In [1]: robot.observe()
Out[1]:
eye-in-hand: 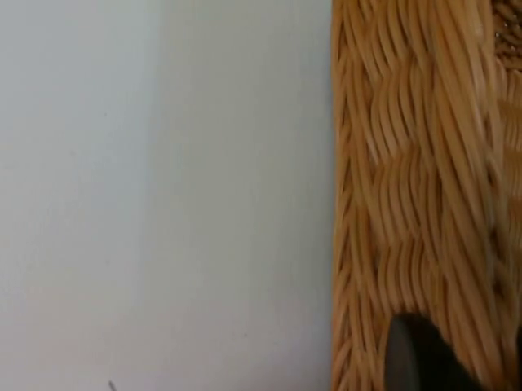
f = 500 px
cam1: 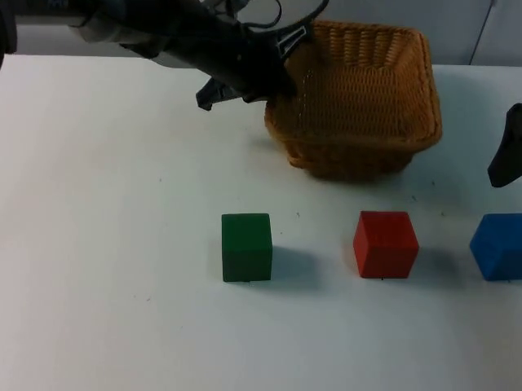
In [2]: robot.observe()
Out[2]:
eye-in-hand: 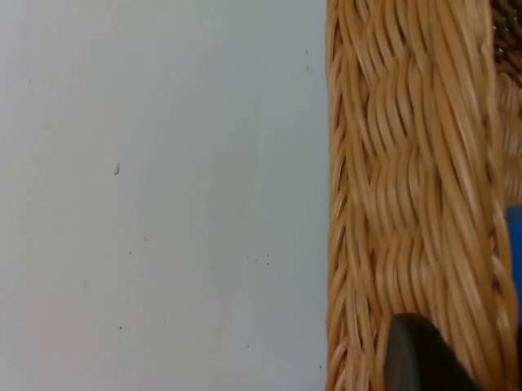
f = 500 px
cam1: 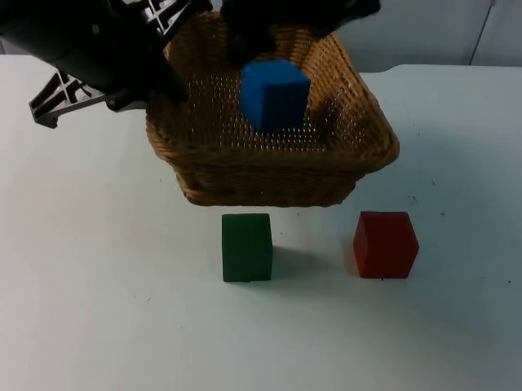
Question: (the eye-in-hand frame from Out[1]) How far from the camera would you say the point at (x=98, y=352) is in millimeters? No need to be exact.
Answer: 148 millimeters.

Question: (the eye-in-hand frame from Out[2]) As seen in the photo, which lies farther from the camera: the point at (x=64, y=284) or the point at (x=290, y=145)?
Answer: The point at (x=290, y=145).

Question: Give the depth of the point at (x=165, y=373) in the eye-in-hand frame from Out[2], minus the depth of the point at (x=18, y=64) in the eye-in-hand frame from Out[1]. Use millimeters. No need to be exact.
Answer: 113 millimeters.

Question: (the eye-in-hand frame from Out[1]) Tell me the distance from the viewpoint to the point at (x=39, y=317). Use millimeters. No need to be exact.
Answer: 138 millimeters.

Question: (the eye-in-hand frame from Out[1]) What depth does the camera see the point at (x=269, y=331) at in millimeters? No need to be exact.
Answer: 191 millimeters.

